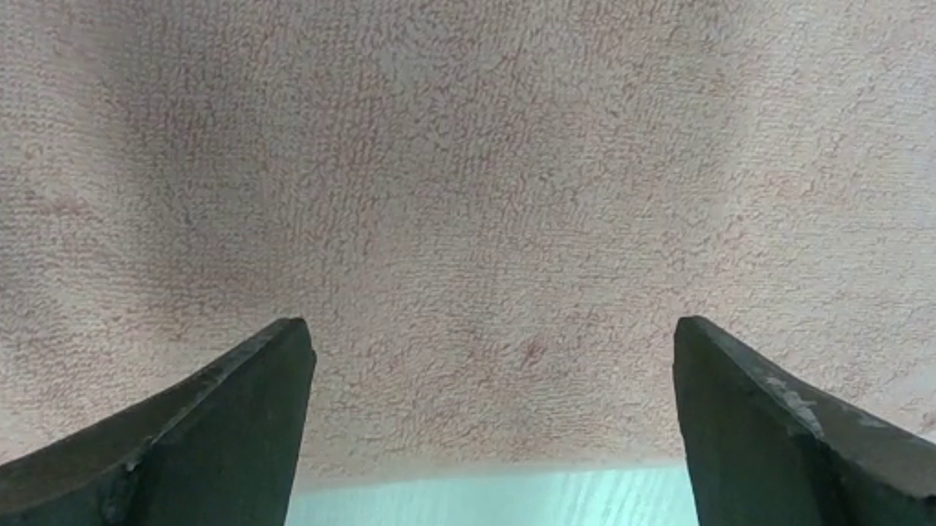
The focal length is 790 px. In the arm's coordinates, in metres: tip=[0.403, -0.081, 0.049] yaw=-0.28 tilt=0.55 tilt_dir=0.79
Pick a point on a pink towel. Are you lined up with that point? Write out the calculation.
Pink towel: pixel (489, 76)
Spot straight below the gripper: (444, 251)
Error right in the picture ≈ 0.011 m
Error up in the picture ≈ 0.040 m
Picture right, in the arm's axes = (cos(yaw), sin(yaw)) = (cos(-0.28), sin(-0.28)) = (0.961, -0.276)
Picture up, in the arm's axes = (-sin(yaw), cos(yaw)) = (0.276, 0.961)
Move = error right * picture right + error up * picture up = 0.011 * (0.961, -0.276) + 0.040 * (0.276, 0.961) = (0.022, 0.035) m
New position = tip + move = (0.403, -0.081) + (0.022, 0.035) = (0.425, -0.046) m
Distance to move = sqrt(0.022^2 + 0.035^2) = 0.041 m
Lined up (within 0.02 m)? 0.041 >= 0.02, so no
